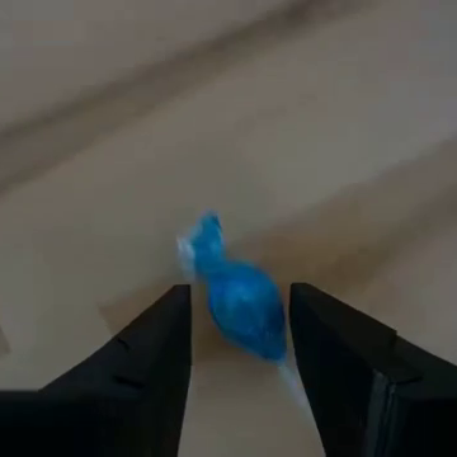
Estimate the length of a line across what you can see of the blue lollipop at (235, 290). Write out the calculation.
True span ≈ 4.5 cm
Edges: (191, 231), (286, 358)
Span in the image = √((286 − 191)² + (358 − 231)²) = 159 px
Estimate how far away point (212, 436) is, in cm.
12.1
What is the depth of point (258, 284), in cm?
10.4
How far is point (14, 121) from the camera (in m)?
0.12
